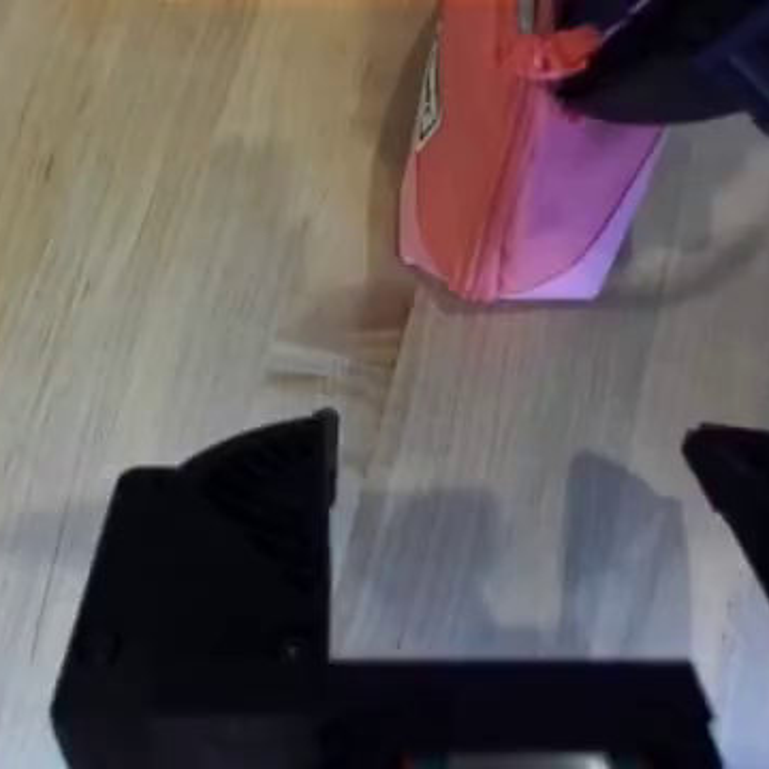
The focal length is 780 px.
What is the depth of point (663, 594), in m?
0.28
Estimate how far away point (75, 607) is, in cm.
26.2
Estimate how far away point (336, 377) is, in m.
0.28
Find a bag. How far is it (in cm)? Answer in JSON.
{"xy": [528, 174], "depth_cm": 23.0}
